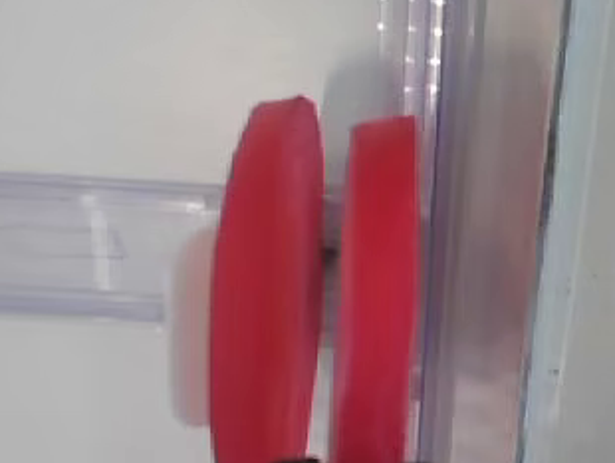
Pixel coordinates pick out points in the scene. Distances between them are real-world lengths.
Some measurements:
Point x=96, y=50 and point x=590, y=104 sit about 109 millimetres from each other.
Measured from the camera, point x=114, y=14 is 218 millimetres away.
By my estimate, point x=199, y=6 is 215 millimetres from the camera.
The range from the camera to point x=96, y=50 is 221 millimetres.
